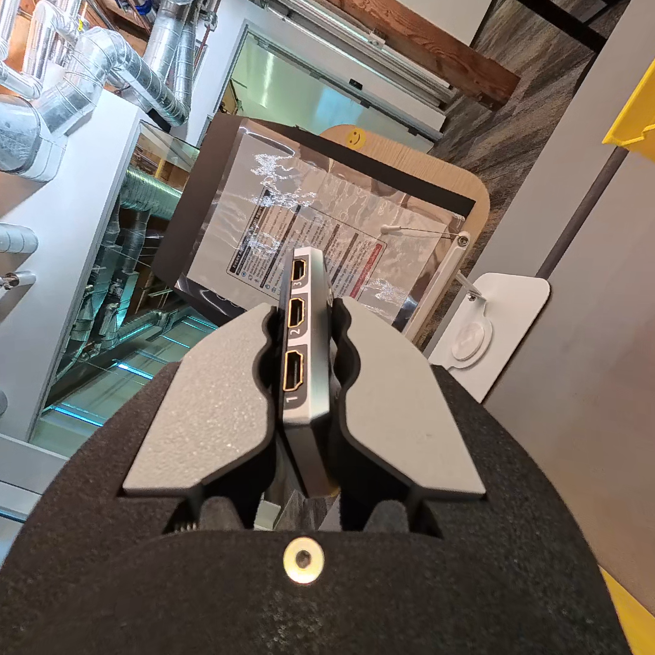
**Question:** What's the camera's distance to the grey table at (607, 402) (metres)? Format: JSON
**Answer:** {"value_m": 0.3}

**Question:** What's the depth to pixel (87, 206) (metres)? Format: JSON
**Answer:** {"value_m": 2.4}

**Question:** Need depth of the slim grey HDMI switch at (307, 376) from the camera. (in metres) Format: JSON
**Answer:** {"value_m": 0.1}

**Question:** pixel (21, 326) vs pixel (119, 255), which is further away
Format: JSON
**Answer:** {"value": "pixel (119, 255)"}

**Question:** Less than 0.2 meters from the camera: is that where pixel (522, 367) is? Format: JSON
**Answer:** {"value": false}

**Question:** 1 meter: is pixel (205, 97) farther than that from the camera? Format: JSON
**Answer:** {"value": true}

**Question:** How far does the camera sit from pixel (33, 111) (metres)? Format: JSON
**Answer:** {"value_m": 2.0}

